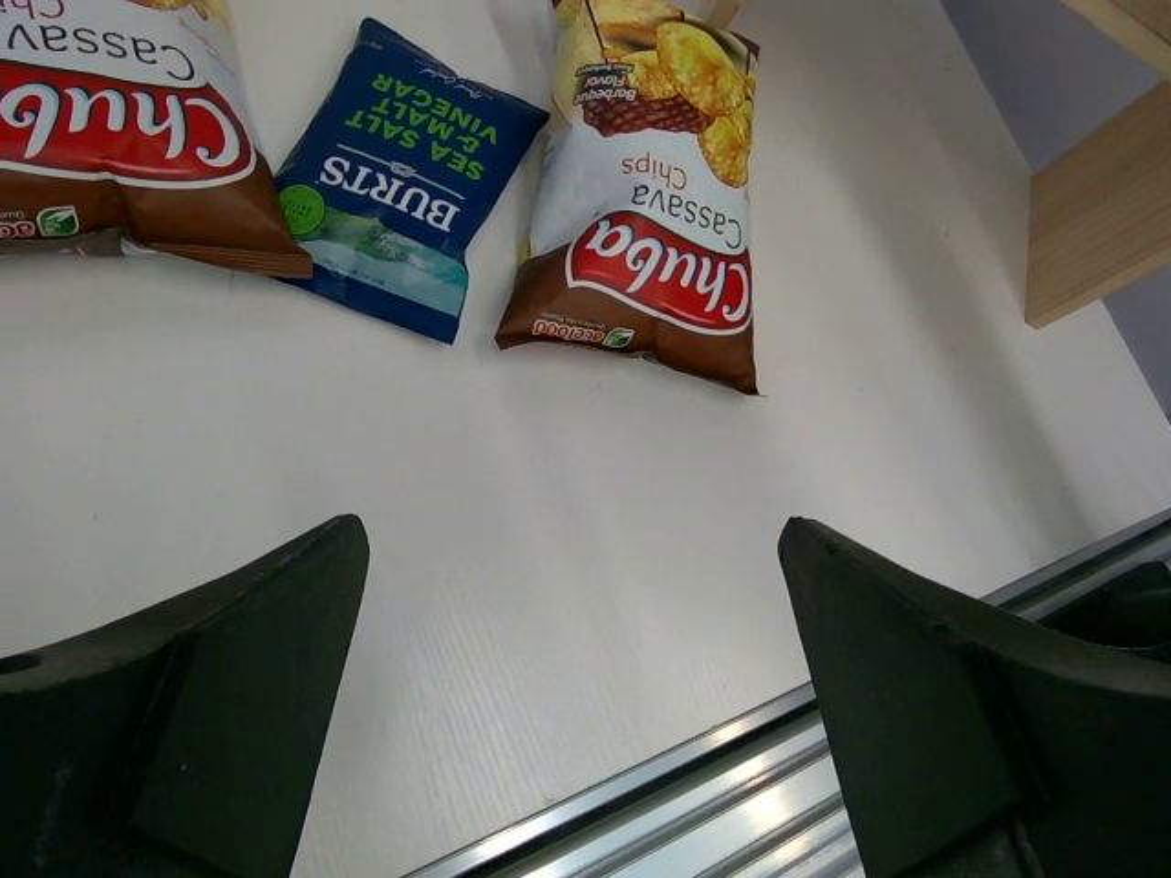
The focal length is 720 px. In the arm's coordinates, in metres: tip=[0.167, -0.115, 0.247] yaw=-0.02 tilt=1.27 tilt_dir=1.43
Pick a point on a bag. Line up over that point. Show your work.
Bag: pixel (408, 154)
Spot straight below the gripper: (412, 647)
Offset right in the image ≈ -0.035 m
Offset up in the image ≈ 0.275 m
Image right, in the arm's axes = (cos(yaw), sin(yaw)) = (cos(-0.02), sin(-0.02)) = (1.000, -0.020)
Image up, in the arm's axes = (-sin(yaw), cos(yaw)) = (0.020, 1.000)
Move = offset right * image right + offset up * image up = -0.035 * (1.000, -0.020) + 0.275 * (0.020, 1.000) = (-0.030, 0.276) m
Goal = tip + move = (0.167, -0.115) + (-0.030, 0.276) = (0.137, 0.161) m
Distance to move = sqrt((-0.030)^2 + 0.276^2) = 0.278 m
Lined up to begin with (within 0.02 m)? 0.278 >= 0.02, so no
